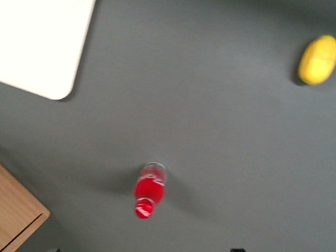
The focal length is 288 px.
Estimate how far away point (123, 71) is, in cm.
56.5
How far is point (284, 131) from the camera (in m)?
0.58
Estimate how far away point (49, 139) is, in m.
0.61
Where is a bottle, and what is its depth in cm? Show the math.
Location: (149, 189)
Opposite edges: (135, 189), (164, 192)
Apparent size = √((164 − 135)² + (192 − 189)²) = 29 px
True size ≈ 5.2 cm
Distance from the camera = focal length × true size / apparent size = 288 × 5.2 / 29 = 51.6 cm
